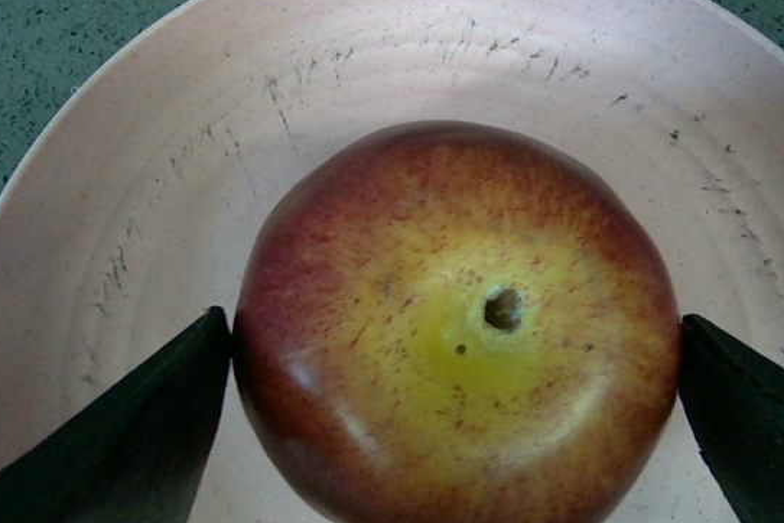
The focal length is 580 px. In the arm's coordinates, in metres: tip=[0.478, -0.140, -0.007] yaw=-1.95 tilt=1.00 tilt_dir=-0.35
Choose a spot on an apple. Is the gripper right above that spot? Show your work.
Apple: at (455, 348)
Going straight down, the gripper lands at: (443, 332)
Error right in the picture ≈ 0.000 m
Error up in the picture ≈ -0.009 m
Picture right, in the arm's axes = (cos(yaw), sin(yaw)) = (cos(-1.95), sin(-1.95)) = (-0.370, -0.929)
Picture up, in the arm's axes = (-sin(yaw), cos(yaw)) = (0.929, -0.370)
Move = error right × picture right + error up × picture up = 0.000 × (-0.370, -0.929) + (-0.009) × (0.929, -0.370) = (-0.008, 0.003) m
Goal = tip + move = (0.478, -0.140) + (-0.008, 0.003) = (0.470, -0.137) m
Distance to move = √((-0.008)² + 0.003²) = 0.009 m
Lined up (within 0.02 m)? 0.009 < 0.02, so yes
